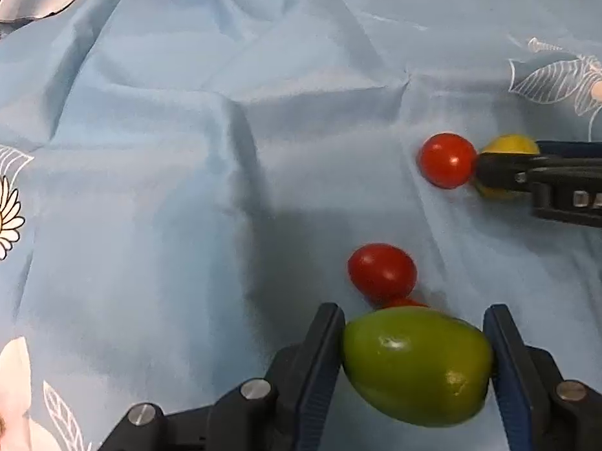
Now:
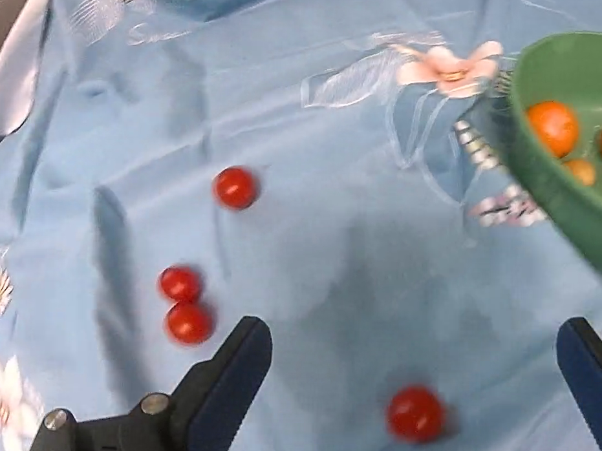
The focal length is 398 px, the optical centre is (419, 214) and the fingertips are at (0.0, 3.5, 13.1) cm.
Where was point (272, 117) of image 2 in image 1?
[469, 90]
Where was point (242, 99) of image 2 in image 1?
[421, 57]
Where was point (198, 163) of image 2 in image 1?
[383, 114]
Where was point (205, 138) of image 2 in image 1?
[404, 86]
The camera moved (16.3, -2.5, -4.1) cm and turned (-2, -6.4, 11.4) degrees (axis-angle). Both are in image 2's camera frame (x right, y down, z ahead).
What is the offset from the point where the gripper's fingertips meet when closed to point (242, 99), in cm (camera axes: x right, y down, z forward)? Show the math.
In image 1: (421, 57)
Lens distortion: too large to triangulate
Estimated depth ~ 30.7 cm
Right of the camera ~ -15.2 cm
Down from the camera ~ -9.9 cm
Offset = (right, down, depth) - fingertips = (-15.2, -9.9, 30.7) - (0.0, 3.5, 13.1) = (-15.2, -13.4, 17.6) cm
Would closing now pinch that exact spot? no
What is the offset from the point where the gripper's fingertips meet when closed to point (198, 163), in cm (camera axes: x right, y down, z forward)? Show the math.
In image 1: (383, 114)
Lens distortion: too large to triangulate
Estimated depth ~ 27.1 cm
Right of the camera ~ -17.0 cm
Down from the camera ~ -4.0 cm
Offset = (right, down, depth) - fingertips = (-17.0, -4.0, 27.1) - (0.0, 3.5, 13.1) = (-17.0, -7.5, 14.0) cm
Would closing now pinch that exact spot? no
